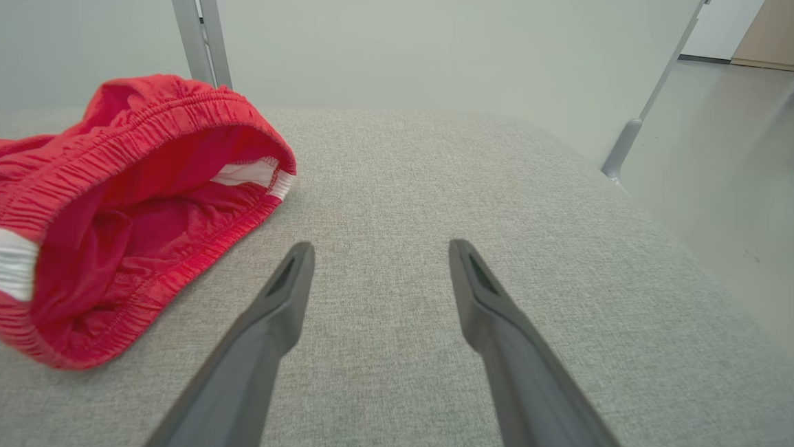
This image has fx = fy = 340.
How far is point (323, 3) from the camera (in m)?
0.61
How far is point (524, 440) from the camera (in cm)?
5.9
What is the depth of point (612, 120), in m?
0.81
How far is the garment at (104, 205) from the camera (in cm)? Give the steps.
Actual span ≈ 10.7 cm
Endpoints: (78, 122), (143, 330)
Span in pixels = sqrt((143 - 78)^2 + (330 - 122)^2) = 218 px
Depth = focal length * actual span / span in pixels = 340 * 10.7 / 218 = 16.7 cm
